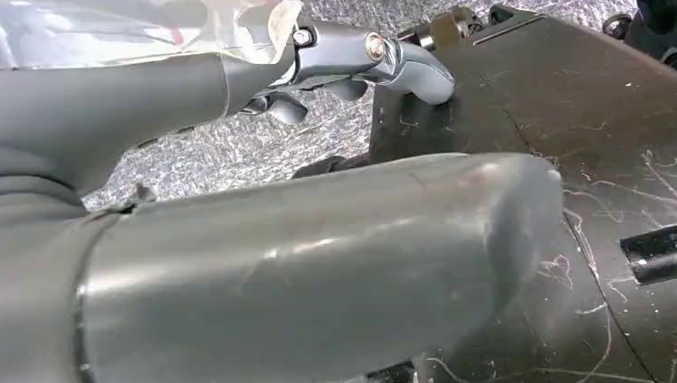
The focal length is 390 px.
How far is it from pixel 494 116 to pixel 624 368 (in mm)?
81

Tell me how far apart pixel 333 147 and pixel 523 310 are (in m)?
0.65

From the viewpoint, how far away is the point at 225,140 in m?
0.78

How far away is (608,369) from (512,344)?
0.060ft

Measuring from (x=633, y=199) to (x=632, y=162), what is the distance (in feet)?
0.03

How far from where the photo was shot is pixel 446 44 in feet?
0.77

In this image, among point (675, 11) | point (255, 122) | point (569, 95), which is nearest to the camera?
point (569, 95)

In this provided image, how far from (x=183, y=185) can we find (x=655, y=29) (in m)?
0.77

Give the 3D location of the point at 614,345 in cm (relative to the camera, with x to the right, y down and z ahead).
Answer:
(5.6, 3.1, 7.6)

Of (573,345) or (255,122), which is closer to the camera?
(573,345)

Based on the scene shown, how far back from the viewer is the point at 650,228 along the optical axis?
84mm

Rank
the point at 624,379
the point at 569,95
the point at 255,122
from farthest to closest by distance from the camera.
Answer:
the point at 255,122
the point at 569,95
the point at 624,379

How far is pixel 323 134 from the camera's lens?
2.391ft

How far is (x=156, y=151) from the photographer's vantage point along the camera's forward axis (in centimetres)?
81.2

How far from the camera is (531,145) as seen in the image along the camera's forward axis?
10.9 centimetres

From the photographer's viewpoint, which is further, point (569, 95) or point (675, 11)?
point (675, 11)

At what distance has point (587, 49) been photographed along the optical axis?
0.439 ft

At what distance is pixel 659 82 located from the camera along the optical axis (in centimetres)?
10.4

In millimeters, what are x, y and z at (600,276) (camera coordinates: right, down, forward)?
(59, 19, 84)

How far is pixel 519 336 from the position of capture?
3.35 inches

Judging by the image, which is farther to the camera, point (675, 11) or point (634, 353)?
point (675, 11)

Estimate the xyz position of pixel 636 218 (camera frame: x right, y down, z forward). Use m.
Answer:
(0.069, 0.006, 0.086)

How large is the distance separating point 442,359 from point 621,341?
0.04m
